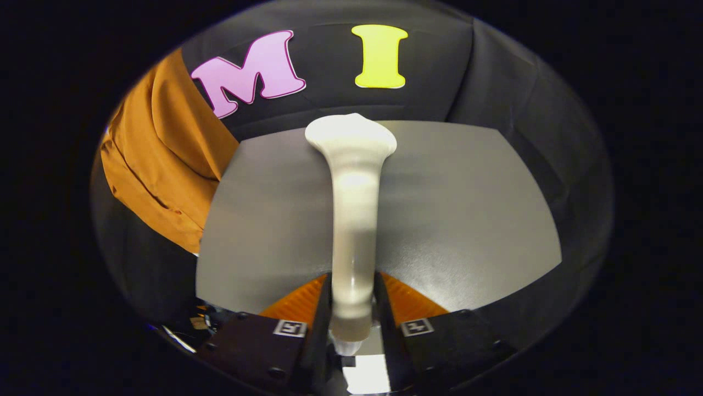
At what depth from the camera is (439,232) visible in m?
0.179

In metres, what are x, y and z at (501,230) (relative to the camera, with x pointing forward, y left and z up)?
(0.173, -0.186, -0.037)

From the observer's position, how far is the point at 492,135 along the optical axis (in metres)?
0.259

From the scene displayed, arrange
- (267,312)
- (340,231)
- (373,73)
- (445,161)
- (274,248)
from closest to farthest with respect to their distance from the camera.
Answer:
(267,312)
(340,231)
(274,248)
(445,161)
(373,73)

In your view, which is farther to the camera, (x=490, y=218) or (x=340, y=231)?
(x=490, y=218)

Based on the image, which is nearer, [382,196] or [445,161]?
[382,196]

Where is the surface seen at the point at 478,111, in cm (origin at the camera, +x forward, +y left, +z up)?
(46.3, -45.9, 40.2)

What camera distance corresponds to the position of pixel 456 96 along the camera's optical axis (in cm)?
47.3

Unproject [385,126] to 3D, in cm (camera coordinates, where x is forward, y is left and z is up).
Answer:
(26.2, -4.8, 14.6)

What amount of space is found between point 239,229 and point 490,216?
318 mm

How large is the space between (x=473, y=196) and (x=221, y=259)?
1.092ft

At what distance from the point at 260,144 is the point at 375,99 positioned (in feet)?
1.450

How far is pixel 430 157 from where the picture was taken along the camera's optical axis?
229mm

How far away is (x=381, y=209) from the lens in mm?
194

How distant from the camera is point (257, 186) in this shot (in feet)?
0.718

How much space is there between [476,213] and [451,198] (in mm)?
40

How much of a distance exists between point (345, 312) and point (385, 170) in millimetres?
185

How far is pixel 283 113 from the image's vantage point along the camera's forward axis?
501 mm

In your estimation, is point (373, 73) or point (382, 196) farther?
point (373, 73)

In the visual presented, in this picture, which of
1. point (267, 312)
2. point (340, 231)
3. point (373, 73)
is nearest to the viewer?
point (267, 312)

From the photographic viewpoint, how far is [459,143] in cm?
24.3

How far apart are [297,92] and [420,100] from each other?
1.385ft

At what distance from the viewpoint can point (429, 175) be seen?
21.4cm
